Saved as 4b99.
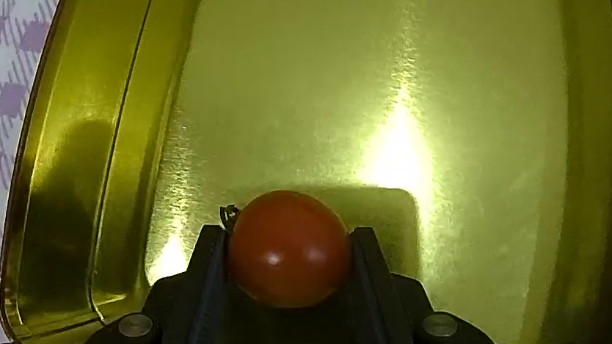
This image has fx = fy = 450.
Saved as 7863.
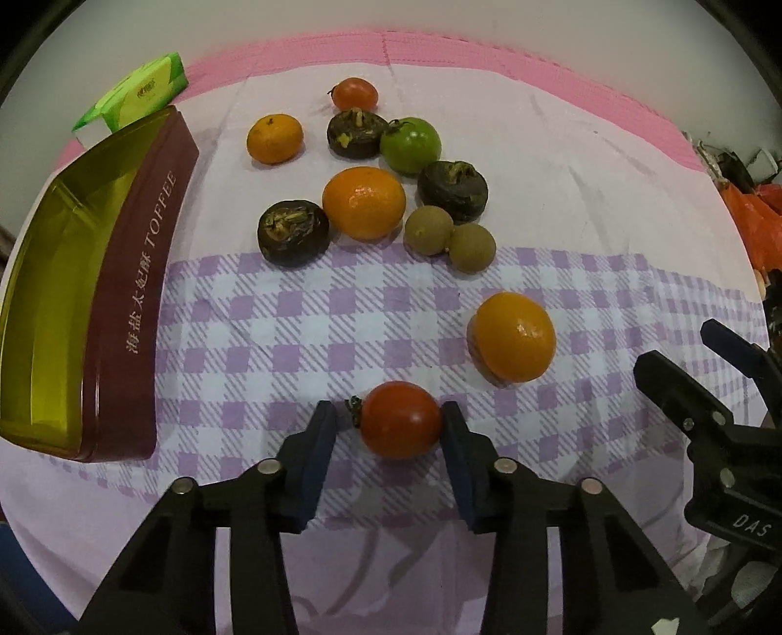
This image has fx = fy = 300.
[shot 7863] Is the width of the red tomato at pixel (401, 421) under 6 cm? yes
